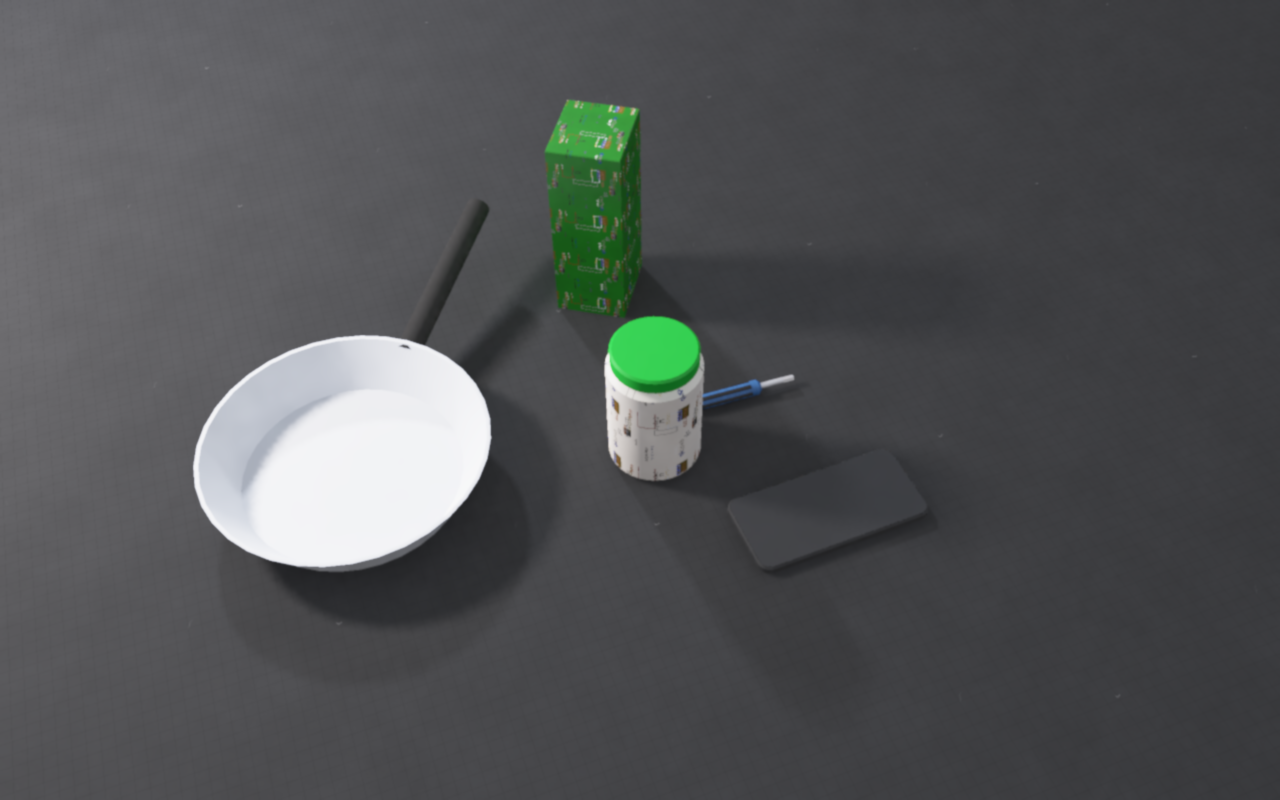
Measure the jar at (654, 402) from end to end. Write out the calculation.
True size ≈ 13.8 cm
Edge pixels: (654, 317), (654, 479)
Apparent size = 479 − 317 = 162 px
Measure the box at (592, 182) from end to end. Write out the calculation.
True size ≈ 19.7 cm
Edge pixels: (592, 103), (594, 312)
Apparent size = √((594 − 592)² + (312 − 103)²) = 209 px
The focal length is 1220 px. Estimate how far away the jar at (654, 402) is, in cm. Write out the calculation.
Depth = focal length × true size / apparent size = 1220 × 13.8 / 162 = 103.9 cm
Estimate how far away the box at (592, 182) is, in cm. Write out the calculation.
Depth = focal length × true size / apparent size = 1220 × 19.7 / 209 = 115.0 cm
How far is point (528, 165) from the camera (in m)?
1.303
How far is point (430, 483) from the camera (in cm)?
102.5
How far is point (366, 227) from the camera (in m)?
1.241
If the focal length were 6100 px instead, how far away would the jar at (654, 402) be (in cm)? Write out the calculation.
Depth = focal length × true size / apparent size = 6100 × 13.8 / 162 = 519.6 cm
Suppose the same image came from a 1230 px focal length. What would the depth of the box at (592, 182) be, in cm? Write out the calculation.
Depth = focal length × true size / apparent size = 1230 × 19.7 / 209 = 115.9 cm
